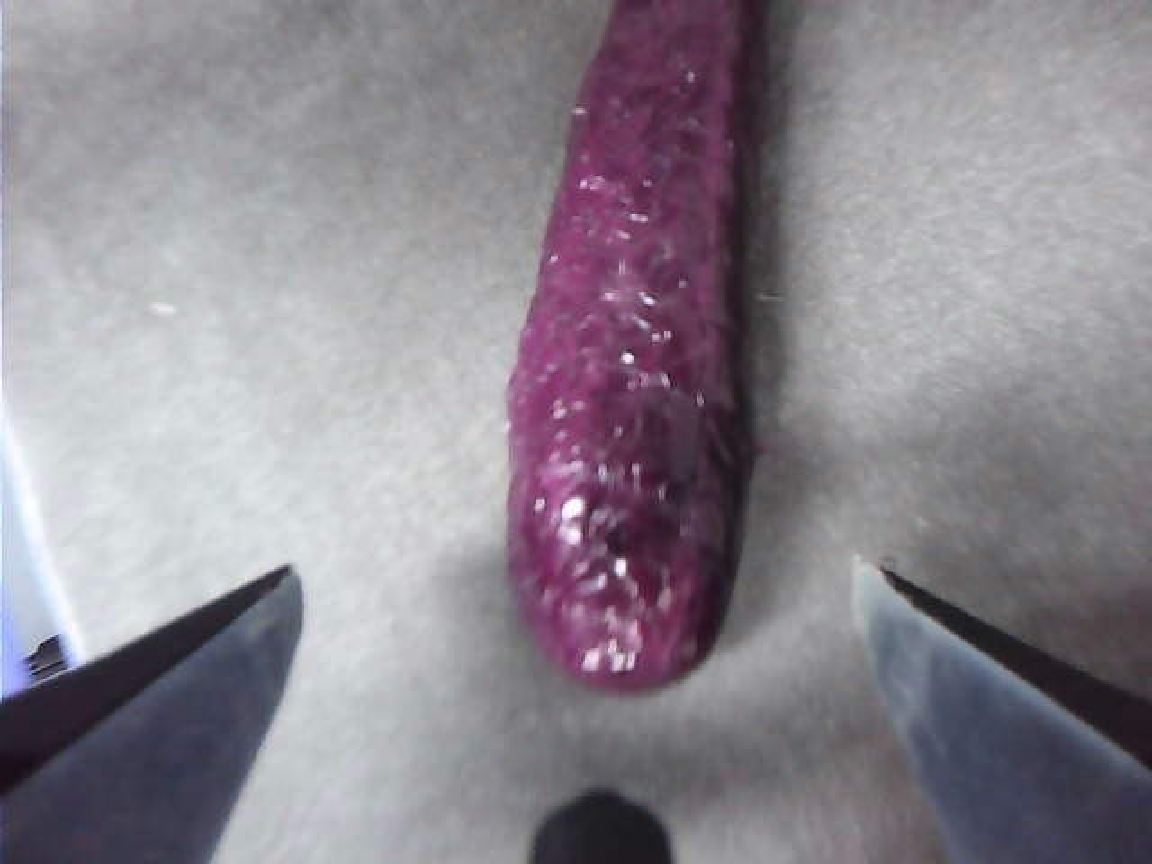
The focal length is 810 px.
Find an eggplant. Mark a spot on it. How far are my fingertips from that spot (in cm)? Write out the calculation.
Where the fingertips would meet: pixel (589, 585), depth ≈ 13.4 cm
Eggplant: pixel (630, 449), depth ≈ 13.3 cm
Ahead = object depth - fingertip depth = 13.3 - 13.4 = -0.1 cm
Right of the fingertips ≈ 0.7 cm
Down from the fingertips ≈ -2.3 cm
Distance = sqrt(ahead^2 + right^2 + down^2) = sqrt((-0.1)^2 + 0.7^2 + (-2.3)^2) = 2.4 cm
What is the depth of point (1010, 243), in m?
0.17
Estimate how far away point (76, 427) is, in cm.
17.5
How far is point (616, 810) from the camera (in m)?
0.16
